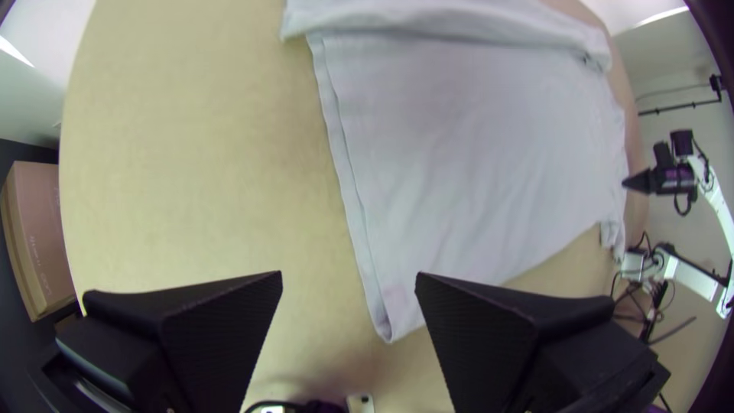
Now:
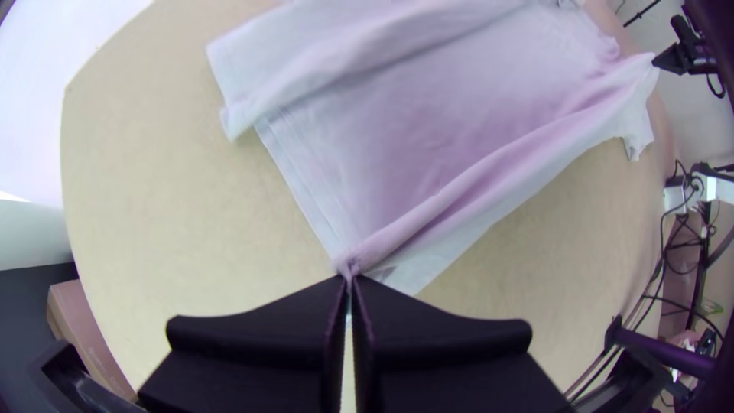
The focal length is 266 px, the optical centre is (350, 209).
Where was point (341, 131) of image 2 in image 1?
[383, 68]
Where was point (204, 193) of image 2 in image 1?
[235, 73]
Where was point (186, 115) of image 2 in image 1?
[245, 5]
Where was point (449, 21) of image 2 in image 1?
[498, 30]
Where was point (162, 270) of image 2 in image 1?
[156, 135]
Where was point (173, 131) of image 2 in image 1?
[226, 13]
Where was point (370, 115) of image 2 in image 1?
[411, 66]
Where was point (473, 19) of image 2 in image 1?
[518, 37]
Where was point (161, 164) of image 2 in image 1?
[201, 37]
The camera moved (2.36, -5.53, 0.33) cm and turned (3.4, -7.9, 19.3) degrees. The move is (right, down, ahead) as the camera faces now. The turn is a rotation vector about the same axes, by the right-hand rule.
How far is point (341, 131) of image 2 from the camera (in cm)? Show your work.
In image 1: (383, 68)
Lens distortion: too large to triangulate
Depth ~ 20.6 cm
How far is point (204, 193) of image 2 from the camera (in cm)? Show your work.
In image 1: (235, 73)
Lens distortion: too large to triangulate
Depth ~ 20.0 cm
